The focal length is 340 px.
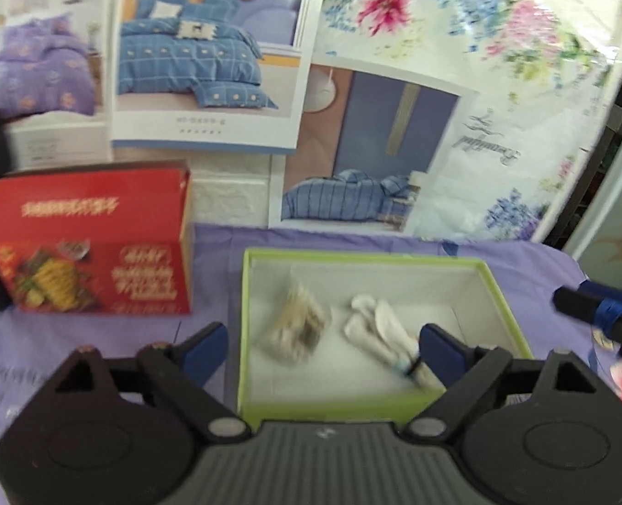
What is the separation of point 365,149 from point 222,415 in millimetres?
361

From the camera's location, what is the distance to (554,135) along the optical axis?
15.91 inches

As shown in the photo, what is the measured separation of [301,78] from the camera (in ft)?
1.016

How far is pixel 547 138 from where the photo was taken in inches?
15.96

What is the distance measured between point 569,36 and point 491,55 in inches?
6.05

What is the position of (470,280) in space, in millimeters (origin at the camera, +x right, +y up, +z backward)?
(199, -36, -393)

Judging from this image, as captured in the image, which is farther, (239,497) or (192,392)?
(192,392)

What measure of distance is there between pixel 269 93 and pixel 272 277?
18.6 cm

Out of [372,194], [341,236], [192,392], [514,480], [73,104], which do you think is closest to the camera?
[514,480]

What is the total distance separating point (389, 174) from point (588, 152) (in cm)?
40.6

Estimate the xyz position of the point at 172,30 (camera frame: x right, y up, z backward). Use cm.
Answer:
(-13.8, 21.4, -26.0)

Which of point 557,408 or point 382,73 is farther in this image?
point 382,73

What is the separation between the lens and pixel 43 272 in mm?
272

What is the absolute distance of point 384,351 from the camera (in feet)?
1.117

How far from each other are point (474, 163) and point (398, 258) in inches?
7.72

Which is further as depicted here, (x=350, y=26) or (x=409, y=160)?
(x=409, y=160)

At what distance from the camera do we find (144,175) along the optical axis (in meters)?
0.268

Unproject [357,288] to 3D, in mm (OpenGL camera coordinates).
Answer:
(51, -41, -377)

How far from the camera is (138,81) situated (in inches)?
11.18

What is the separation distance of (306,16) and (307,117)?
0.113 m

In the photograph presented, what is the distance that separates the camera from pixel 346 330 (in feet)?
1.189

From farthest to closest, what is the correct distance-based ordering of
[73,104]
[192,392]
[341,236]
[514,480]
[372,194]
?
[341,236], [372,194], [73,104], [192,392], [514,480]

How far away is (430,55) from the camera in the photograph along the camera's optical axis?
31.7 cm
